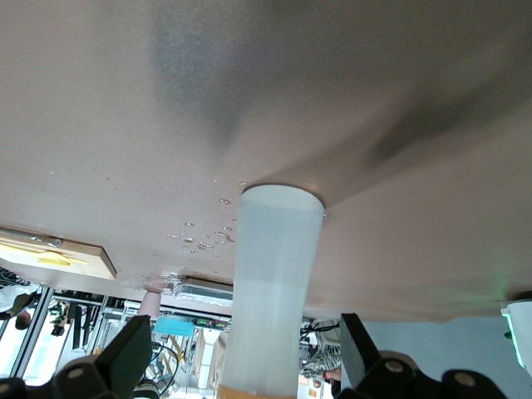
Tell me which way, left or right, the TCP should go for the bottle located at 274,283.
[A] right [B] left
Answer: A
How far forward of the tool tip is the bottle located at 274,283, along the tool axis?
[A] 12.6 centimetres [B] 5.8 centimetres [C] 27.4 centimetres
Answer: B
